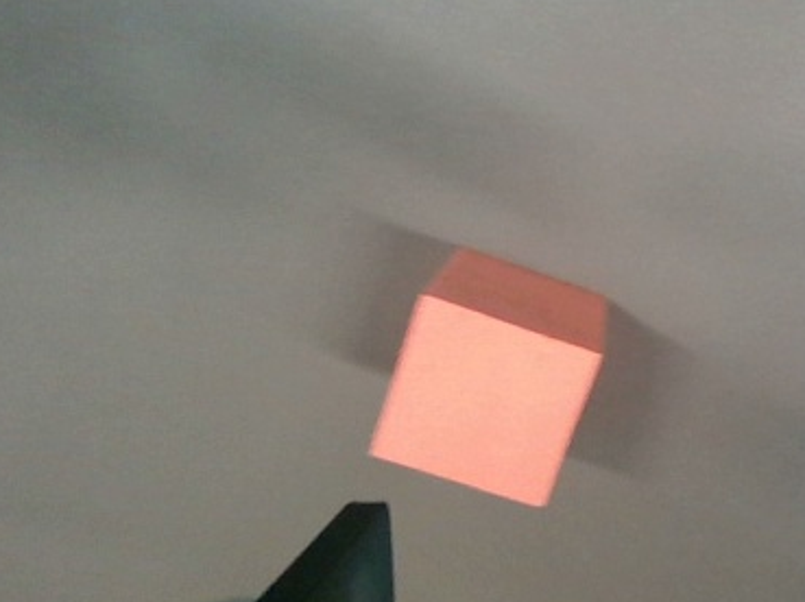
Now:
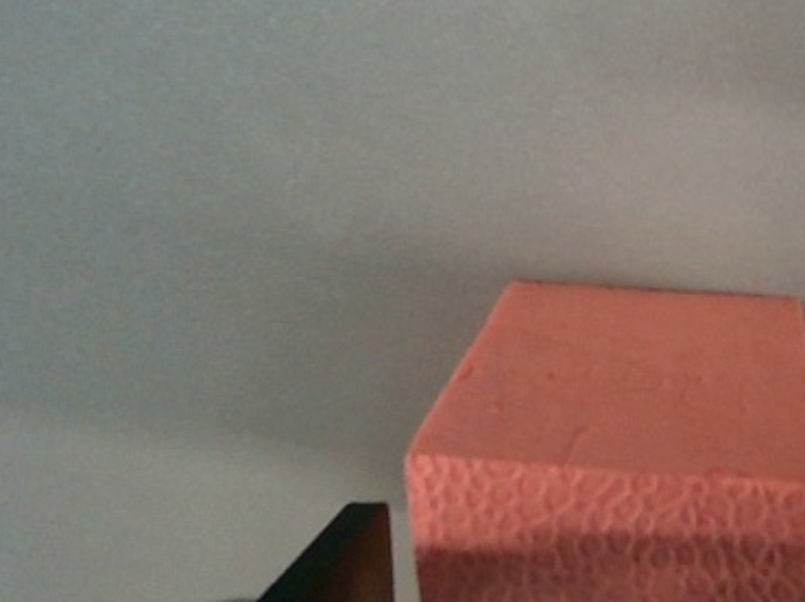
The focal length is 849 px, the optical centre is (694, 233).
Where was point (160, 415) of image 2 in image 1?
[225, 268]
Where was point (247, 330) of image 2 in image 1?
[302, 234]
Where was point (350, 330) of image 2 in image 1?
[362, 250]
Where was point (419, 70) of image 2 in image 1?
[455, 130]
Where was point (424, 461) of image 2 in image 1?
[432, 300]
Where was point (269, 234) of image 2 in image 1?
[339, 186]
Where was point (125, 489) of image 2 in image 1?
[179, 308]
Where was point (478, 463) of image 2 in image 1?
[456, 307]
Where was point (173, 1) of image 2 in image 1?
[341, 57]
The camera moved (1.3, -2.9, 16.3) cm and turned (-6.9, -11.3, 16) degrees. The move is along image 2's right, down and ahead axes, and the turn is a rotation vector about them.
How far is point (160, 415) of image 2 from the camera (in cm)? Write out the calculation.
Same point in image 1: (225, 268)
Lens distortion: small
Without the rotation = (225, 268) rotated by (6.9, 11.3, -16) degrees = (436, 263)
Disparity in x = 436 − 160 = 276 px
Pixels from centre = 436 − 694 = -258 px
Depth = (focal length × move right − pixels from centre × move ahead) / disparity = (849 × 1.3 − (-258) × 16.3) / 276 = (1103.7 − (-4205.4)) / 276 = 5309.1 / 276 = 19.2 cm
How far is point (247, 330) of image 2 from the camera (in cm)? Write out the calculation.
Same point in image 1: (302, 234)
Lens distortion: small
Without the rotation = (302, 234) rotated by (6.9, 11.3, -16) degrees = (489, 215)
Disparity in x = 489 − 247 = 242 px
Pixels from centre = 489 − 694 = -205 px
Depth = (focal length × move right − pixels from centre × move ahead) / disparity = (849 × 1.3 − (-205) × 16.3) / 242 = (1103.7 − (-3341.5)) / 242 = 4445.2 / 242 = 18.4 cm
